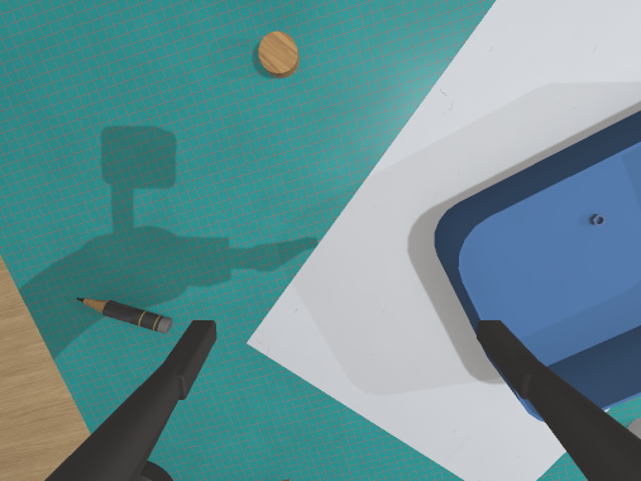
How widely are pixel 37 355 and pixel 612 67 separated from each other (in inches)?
73.23

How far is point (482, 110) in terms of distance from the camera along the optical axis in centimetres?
30.4

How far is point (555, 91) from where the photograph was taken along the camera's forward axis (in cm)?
29.9

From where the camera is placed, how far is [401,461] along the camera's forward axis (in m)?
0.399

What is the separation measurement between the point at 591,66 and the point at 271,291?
34.0 cm

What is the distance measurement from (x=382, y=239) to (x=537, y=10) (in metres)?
0.226

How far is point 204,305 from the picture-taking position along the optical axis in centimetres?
35.8

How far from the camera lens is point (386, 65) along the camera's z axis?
297 mm

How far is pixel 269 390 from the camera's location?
38.1 centimetres

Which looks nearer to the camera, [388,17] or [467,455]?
[388,17]

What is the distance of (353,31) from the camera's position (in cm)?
29.1

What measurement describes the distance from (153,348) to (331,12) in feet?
1.161

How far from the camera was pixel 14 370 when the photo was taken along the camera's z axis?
1461 millimetres

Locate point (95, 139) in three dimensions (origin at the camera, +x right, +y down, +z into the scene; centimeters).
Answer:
(-20.0, -8.9, 32.0)

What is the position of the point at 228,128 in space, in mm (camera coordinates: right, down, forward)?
(-81, -98, 314)
